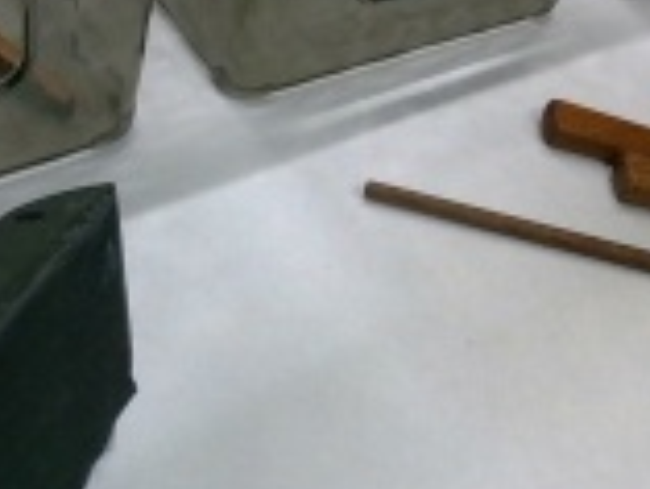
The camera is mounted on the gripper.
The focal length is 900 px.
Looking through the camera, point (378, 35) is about 0.28 meters away.
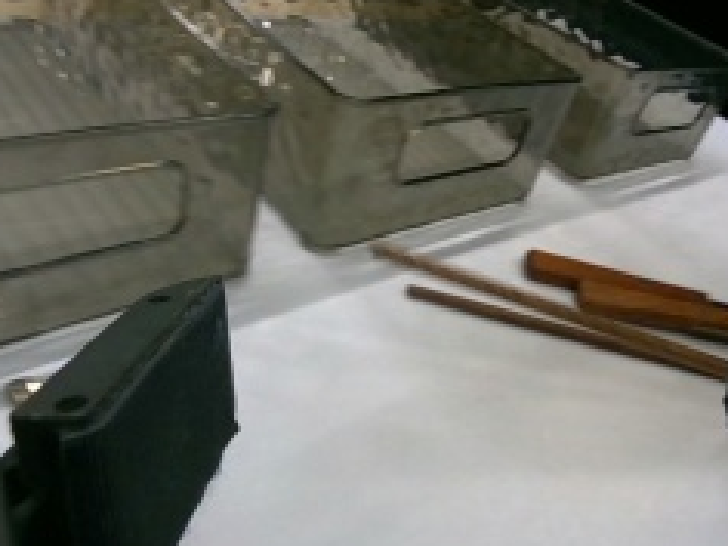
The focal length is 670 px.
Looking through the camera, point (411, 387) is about 0.25 meters away.
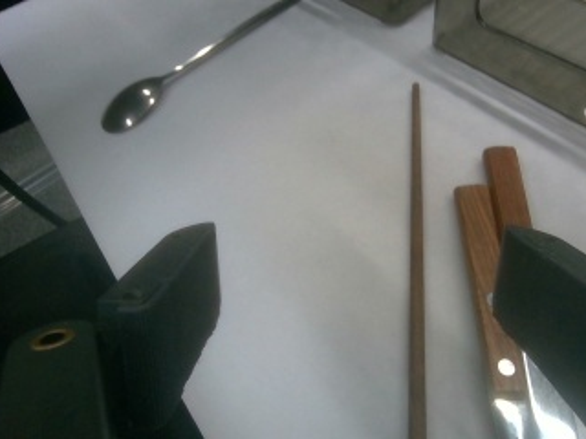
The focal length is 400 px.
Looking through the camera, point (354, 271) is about 0.19 meters away.
